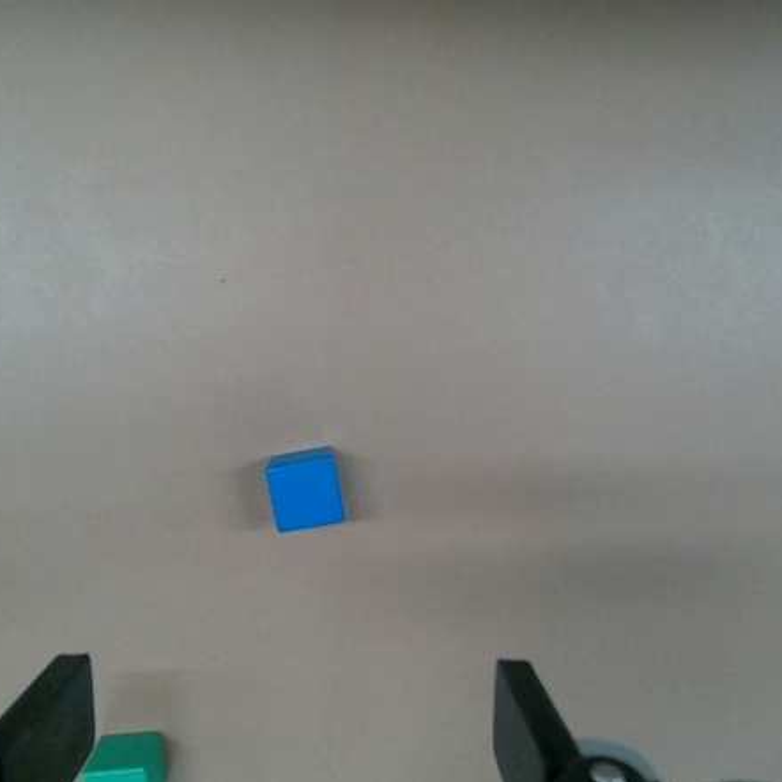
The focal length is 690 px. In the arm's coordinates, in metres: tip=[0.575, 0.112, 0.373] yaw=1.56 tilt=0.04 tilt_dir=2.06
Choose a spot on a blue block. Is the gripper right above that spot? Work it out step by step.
Blue block: at (303, 485)
Where the gripper would land: (309, 466)
Error right in the image ≈ -0.005 m
Error up in the image ≈ -0.013 m
Image right, in the arm's axes = (cos(yaw), sin(yaw)) = (cos(1.56), sin(1.56)) = (0.011, 1.000)
Image up, in the arm's axes = (-sin(yaw), cos(yaw)) = (-1.000, 0.011)
Move = error right × image right + error up × image up = -0.005 × (0.011, 1.000) + (-0.013) × (-1.000, 0.011) = (0.013, -0.005) m
Goal = tip + move = (0.575, 0.112) + (0.013, -0.005) = (0.588, 0.107) m
Distance to move = √(0.013² + (-0.005)²) = 0.014 m
Lined up (within 0.02 m)? 0.014 < 0.02, so yes
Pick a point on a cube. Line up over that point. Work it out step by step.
Cube: at (122, 774)
Where the gripper would land: (309, 466)
Error right in the image ≈ -0.146 m
Error up in the image ≈ -0.235 m
Image right, in the arm's axes = (cos(yaw), sin(yaw)) = (cos(1.56), sin(1.56)) = (0.011, 1.000)
Image up, in the arm's axes = (-sin(yaw), cos(yaw)) = (-1.000, 0.011)
Move = error right × image right + error up × image up = -0.146 × (0.011, 1.000) + (-0.235) × (-1.000, 0.011) = (0.233, -0.149) m
Goal = tip + move = (0.575, 0.112) + (0.233, -0.149) = (0.808, -0.037) m
Distance to move = √(0.233² + (-0.149)²) = 0.277 m
Lined up before the move (within 0.02 m)? 0.277 ≥ 0.02, so no
